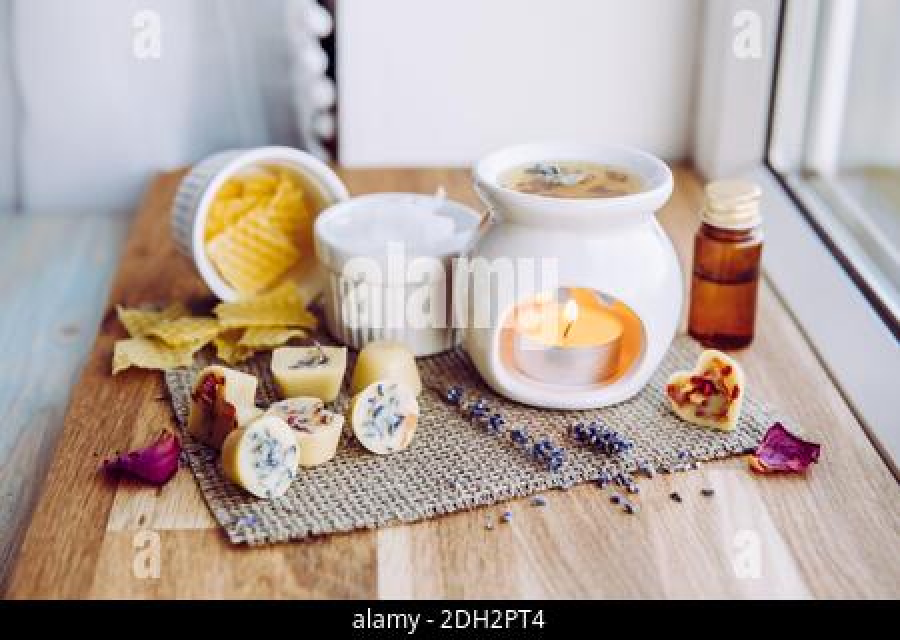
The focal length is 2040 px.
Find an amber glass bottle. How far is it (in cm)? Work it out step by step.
Position in the image: (727, 267)
Edges: (719, 347), (735, 181)
Span in pixels = √((735 - 719)² + (347 - 181)²) = 167 px
Actual span ≈ 6.4 cm
Distance from the camera = focal length × actual span / span in pixels = 2040 × 6.4 / 167 = 78.2 cm
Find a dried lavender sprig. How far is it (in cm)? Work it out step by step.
Position in the image: (501, 429)
Edges: (445, 393), (563, 465)
Span in pixels = √((563 - 445)² + (465 - 393)²) = 138 px
Actual span ≈ 4.9 cm
Distance from the camera = focal length × actual span / span in pixels = 2040 × 4.9 / 138 = 72.4 cm
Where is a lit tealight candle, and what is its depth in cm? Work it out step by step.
Position in the image: (569, 343)
Edges: (517, 341), (621, 345)
Span in pixels = √((621 - 517)² + (345 - 341)²) = 104 px
Actual span ≈ 3.8 cm
Distance from the camera = focal length × actual span / span in pixels = 2040 × 3.8 / 104 = 74.5 cm
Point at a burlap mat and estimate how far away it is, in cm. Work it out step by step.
Position in the image: (455, 459)
Edges: (203, 489), (773, 417)
Span in pixels = √((773 - 203)² + (489 - 417)²) = 575 px
Actual span ≈ 20.0 cm
Distance from the camera = focal length × actual span / span in pixels = 2040 × 20.0 / 575 = 71.0 cm
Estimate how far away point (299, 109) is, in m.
0.982
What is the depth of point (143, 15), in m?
0.924
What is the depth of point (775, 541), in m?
0.675
